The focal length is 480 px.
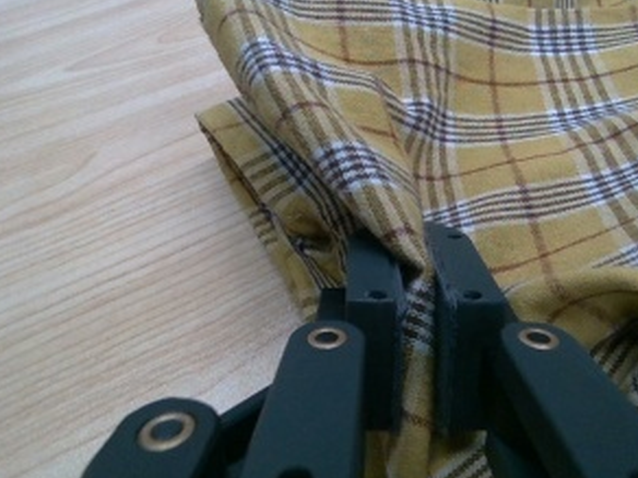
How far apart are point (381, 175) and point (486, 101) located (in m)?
0.085

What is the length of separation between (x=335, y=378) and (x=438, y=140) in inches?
3.88

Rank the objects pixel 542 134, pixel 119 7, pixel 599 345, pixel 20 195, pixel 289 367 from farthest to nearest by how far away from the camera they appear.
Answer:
pixel 119 7 → pixel 20 195 → pixel 542 134 → pixel 599 345 → pixel 289 367

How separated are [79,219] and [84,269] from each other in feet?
0.069

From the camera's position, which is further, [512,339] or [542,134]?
[542,134]

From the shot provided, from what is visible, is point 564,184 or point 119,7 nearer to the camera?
point 564,184

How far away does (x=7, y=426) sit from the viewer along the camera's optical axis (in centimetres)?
12.1

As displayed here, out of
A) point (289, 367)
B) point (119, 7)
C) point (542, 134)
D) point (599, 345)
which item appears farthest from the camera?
point (119, 7)

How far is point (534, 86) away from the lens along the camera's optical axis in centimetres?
15.7

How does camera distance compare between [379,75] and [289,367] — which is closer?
[289,367]

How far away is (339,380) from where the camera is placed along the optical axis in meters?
0.062

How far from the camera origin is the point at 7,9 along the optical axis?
254 mm

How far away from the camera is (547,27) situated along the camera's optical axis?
16.6 centimetres

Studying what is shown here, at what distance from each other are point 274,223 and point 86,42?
0.159 m

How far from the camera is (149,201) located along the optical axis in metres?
0.155

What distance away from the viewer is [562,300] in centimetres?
9.0

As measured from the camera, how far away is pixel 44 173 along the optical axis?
17.3cm

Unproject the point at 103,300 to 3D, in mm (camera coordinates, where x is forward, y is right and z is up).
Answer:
(137, -59, -17)

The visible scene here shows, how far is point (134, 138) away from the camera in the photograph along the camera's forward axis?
175 mm

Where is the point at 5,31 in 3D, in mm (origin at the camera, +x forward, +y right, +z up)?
(241, -149, 100)

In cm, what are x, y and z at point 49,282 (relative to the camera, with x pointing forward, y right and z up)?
(14.4, -7.7, -1.3)

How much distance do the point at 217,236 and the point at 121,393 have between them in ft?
0.157

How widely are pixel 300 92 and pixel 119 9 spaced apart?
0.606 feet
